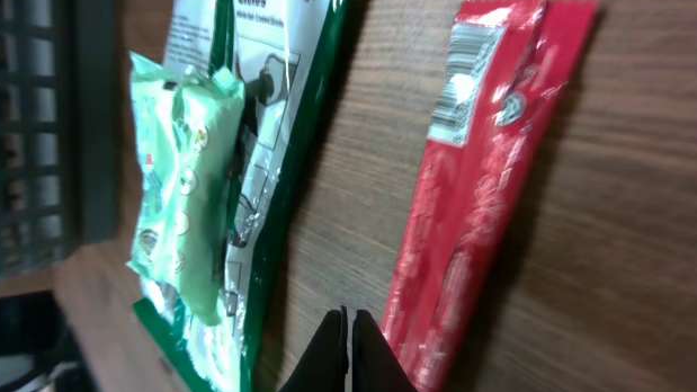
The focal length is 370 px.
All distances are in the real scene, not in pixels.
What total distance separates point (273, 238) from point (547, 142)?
0.12 meters

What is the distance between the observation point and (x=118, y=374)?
0.41 meters

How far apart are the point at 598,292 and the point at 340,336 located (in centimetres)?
6.5

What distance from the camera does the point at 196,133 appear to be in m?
0.15

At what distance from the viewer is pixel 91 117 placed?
0.32m

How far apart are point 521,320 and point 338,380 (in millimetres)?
65

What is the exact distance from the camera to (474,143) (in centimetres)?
9.6

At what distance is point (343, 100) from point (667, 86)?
9.5cm

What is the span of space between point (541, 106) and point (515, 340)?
6.5cm

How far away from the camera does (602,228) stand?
8.7cm

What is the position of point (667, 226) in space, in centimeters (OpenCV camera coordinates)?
(7.0, 0.7, 7.9)

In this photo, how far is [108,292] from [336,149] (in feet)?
1.27

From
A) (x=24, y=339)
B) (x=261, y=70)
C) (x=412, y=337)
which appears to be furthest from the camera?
(x=24, y=339)

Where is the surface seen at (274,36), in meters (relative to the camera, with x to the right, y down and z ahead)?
(-0.028, -0.061, 0.138)

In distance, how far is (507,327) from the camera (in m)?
0.10

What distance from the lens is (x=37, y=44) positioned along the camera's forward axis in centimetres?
27.5

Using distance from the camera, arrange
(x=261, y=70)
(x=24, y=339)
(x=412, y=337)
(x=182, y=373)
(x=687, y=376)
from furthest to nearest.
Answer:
(x=24, y=339) > (x=182, y=373) > (x=261, y=70) > (x=412, y=337) > (x=687, y=376)

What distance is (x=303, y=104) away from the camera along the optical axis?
13.8 centimetres

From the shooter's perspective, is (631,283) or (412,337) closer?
(631,283)

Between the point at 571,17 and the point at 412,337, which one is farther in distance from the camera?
the point at 412,337

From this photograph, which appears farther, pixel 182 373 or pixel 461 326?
pixel 182 373

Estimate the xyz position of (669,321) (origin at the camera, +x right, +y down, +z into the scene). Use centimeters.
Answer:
(7.1, 2.8, 8.1)

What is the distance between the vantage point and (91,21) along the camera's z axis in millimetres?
298
